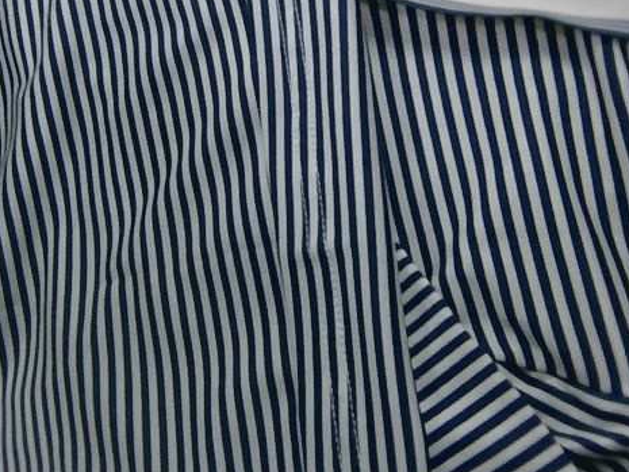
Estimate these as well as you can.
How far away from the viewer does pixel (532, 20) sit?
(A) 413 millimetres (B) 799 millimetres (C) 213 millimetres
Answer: C
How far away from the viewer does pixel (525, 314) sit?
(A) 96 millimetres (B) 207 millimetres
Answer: B
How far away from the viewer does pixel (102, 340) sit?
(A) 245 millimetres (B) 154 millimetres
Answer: A
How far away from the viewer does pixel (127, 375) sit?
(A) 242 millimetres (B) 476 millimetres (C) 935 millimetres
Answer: A
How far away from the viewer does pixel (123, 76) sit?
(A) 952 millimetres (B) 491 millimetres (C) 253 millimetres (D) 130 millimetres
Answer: C
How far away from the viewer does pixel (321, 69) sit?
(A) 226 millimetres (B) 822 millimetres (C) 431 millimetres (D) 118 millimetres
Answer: A
